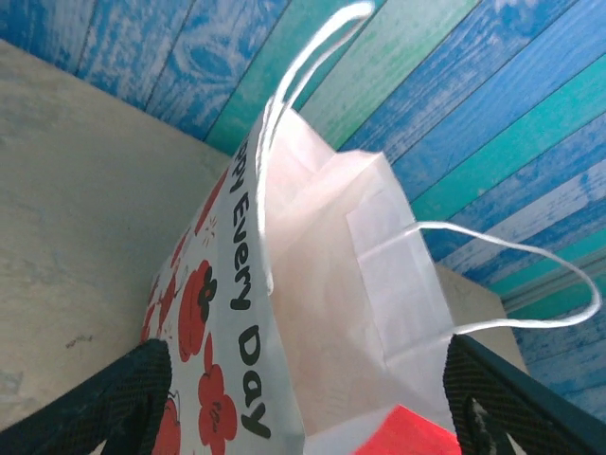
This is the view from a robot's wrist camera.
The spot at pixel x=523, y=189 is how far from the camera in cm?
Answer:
68 centimetres.
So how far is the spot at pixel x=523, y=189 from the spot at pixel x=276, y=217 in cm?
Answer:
57 centimetres.
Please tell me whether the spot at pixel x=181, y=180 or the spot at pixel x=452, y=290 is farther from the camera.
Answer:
The spot at pixel x=452, y=290.
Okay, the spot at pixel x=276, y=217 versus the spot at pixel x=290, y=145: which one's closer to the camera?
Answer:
The spot at pixel x=290, y=145.
